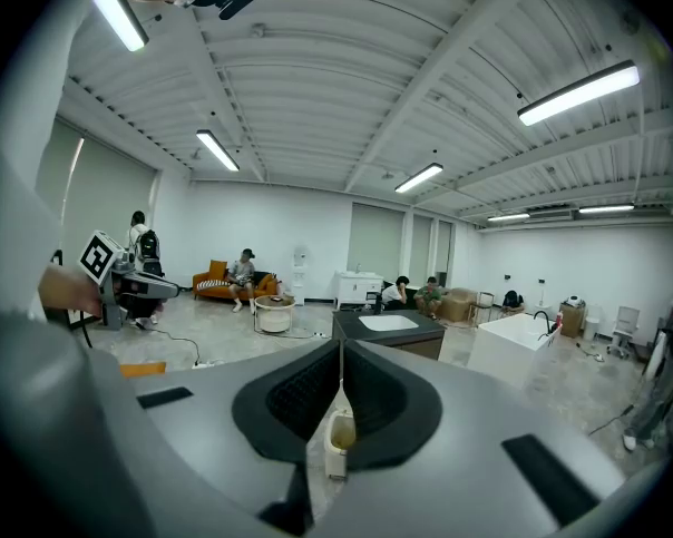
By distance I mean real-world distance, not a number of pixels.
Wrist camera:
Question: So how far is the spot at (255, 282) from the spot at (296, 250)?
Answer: approx. 1.14 meters

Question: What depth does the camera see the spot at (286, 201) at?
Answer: approx. 3.66 meters

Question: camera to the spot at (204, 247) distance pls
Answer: approx. 3.40 meters

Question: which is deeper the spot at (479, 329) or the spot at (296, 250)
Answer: the spot at (296, 250)

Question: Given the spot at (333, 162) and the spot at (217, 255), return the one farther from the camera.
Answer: the spot at (217, 255)

